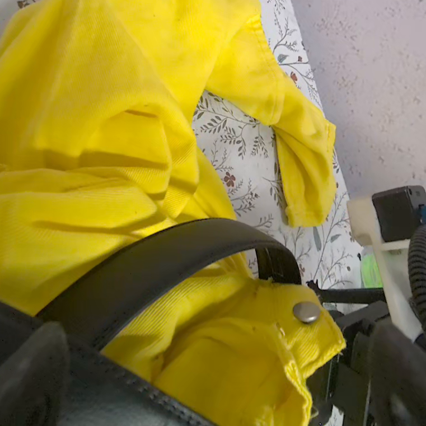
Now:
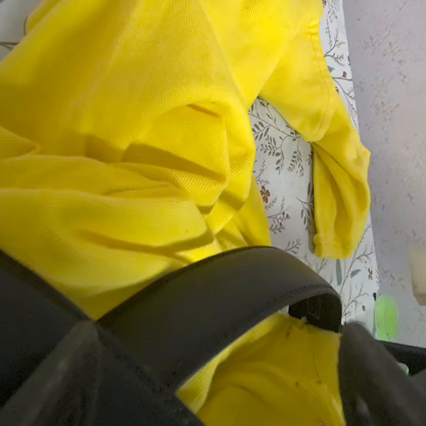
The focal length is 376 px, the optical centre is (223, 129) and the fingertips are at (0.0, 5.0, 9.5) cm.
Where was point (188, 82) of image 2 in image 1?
[119, 92]
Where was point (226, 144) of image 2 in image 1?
[165, 138]
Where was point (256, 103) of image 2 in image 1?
[208, 100]
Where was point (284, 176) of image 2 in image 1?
[247, 160]
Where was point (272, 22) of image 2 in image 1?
[203, 27]
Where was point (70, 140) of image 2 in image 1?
[31, 156]
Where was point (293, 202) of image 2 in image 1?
[260, 182]
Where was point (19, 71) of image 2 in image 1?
out of view
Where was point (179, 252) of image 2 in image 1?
[134, 231]
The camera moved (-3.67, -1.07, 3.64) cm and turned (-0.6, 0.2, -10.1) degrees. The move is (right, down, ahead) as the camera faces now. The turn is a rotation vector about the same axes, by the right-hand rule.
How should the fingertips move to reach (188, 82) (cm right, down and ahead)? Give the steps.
Same point in image 1: (119, 92)
Lens distortion: small
With the camera's turn undone = (119, 92) rotated by (0.6, -0.2, 10.1) degrees = (126, 70)
Disparity in x = 126 - 188 = -62 px
Pixels from centre = 126 - 223 = -97 px
Depth = (focal length * move right - pixels from centre * move ahead) / disparity = (376 * (-3.67) - (-97) * 3.64) / (-62) = (-1379.92 - (-353.08)) / (-62) = -1026.84 / (-62) = 16.6 cm
Right of the camera = (x - centre x) * depth / focal length = (188 - 223) * 16.6 / 376 = -1.5 cm
Down from the camera = (y - centre y) * depth / focal length = (82 - 129) * 16.6 / 376 = -2.1 cm
Offset = (right, down, depth) - fingertips = (-1.5, -2.1, 16.6) - (0.0, 5.0, 9.5) = (-1.5, -7.1, 7.1) cm
Would closing now pinch that exact spot? no
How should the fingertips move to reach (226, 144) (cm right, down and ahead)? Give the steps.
Same point in image 1: (165, 138)
Lens distortion: small
With the camera's turn undone = (165, 138) rotated by (0.6, -0.2, 10.1) degrees = (163, 124)
Disparity in x = 163 - 226 = -63 px
Pixels from centre = 163 - 223 = -60 px
Depth = (focal length * move right - pixels from centre * move ahead) / disparity = (376 * (-3.67) - (-60) * 3.64) / (-63) = (-1379.92 - (-218.4)) / (-63) = -1161.52 / (-63) = 18.4 cm
Right of the camera = (x - centre x) * depth / focal length = (226 - 223) * 18.4 / 376 = 0.1 cm
Down from the camera = (y - centre y) * depth / focal length = (144 - 129) * 18.4 / 376 = 0.7 cm
Offset = (right, down, depth) - fingertips = (0.1, 0.7, 18.4) - (0.0, 5.0, 9.5) = (0.1, -4.3, 8.9) cm
Would closing now pinch that exact spot? no
